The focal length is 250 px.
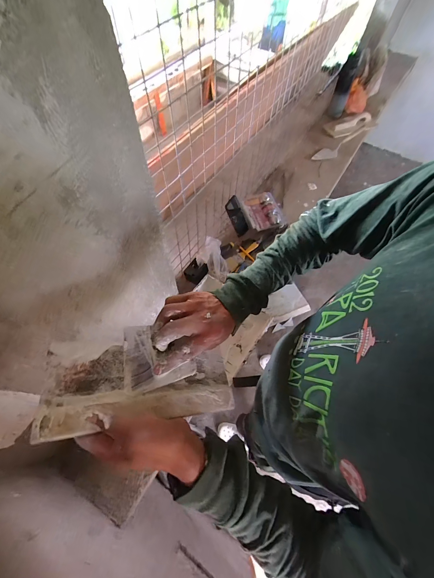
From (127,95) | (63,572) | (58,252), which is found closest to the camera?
(127,95)

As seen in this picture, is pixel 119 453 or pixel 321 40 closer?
pixel 119 453

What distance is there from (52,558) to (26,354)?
0.374 metres

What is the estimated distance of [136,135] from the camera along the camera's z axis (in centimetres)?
38.6

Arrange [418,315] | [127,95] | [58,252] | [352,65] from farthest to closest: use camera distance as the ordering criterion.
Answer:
[352,65], [58,252], [127,95], [418,315]

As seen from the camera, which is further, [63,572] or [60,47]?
[63,572]

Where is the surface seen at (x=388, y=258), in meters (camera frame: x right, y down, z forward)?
(0.190, -0.033, 0.272)

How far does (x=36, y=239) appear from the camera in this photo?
34.1 centimetres

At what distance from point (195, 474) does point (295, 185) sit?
126.0cm

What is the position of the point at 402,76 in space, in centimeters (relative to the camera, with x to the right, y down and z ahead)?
(142.1, -163.0, 188.7)

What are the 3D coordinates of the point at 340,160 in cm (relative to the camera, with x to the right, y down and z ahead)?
(67.7, -70.4, 134.9)

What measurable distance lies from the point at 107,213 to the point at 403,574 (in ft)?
1.747

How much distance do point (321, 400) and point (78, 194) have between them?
427mm

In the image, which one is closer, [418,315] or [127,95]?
[418,315]

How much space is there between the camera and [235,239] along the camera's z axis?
1085 millimetres

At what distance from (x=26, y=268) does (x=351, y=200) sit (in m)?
0.498

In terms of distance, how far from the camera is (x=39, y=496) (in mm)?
544

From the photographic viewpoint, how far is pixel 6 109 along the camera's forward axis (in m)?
0.247

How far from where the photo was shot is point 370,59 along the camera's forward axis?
1586mm

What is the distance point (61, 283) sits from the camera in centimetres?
42.0

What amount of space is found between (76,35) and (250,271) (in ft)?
1.170

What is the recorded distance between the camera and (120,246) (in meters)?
0.488

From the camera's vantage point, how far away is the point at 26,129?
0.267m
